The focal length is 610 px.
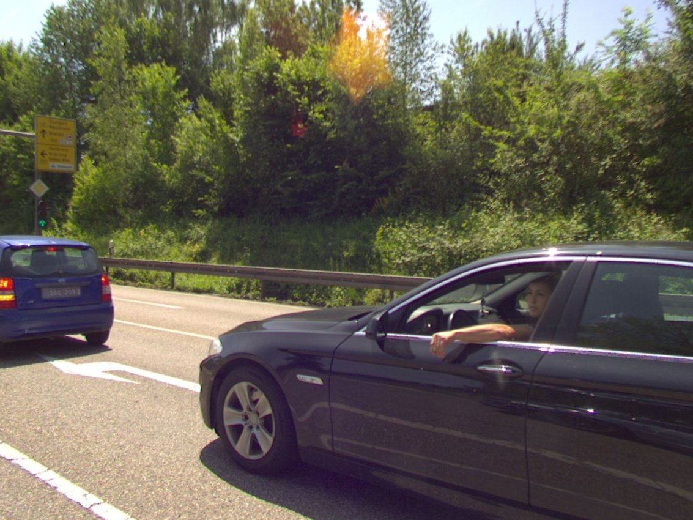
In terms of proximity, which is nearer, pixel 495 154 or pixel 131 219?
pixel 495 154

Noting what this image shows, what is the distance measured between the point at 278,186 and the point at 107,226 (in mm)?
11300

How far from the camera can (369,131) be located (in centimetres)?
1853

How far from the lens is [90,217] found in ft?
94.2

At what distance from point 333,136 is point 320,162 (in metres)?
1.21

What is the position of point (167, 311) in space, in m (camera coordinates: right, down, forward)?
(-3.48, 0.97, 11.72)

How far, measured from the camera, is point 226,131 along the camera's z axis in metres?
22.5

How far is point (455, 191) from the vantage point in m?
17.6

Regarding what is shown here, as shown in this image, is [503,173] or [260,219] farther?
[260,219]

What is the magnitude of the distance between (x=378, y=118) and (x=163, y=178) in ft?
33.3

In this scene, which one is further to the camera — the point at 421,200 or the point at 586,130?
the point at 421,200

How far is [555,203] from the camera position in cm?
1500

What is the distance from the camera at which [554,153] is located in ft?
52.0

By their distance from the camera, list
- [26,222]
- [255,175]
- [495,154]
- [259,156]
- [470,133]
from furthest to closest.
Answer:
[26,222] → [255,175] → [259,156] → [470,133] → [495,154]

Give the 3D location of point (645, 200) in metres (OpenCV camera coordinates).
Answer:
(6.43, -1.25, 13.64)

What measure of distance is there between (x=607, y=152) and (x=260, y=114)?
34.3ft

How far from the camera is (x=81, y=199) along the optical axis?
2848cm

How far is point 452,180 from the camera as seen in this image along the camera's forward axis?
16.9 metres

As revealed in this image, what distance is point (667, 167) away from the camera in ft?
44.7

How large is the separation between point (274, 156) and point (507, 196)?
25.0ft

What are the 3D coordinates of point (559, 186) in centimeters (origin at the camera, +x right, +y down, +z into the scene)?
(511, -172, 1500)

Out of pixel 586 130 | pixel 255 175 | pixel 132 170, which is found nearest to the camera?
pixel 586 130

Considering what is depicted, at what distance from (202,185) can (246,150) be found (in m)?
2.32
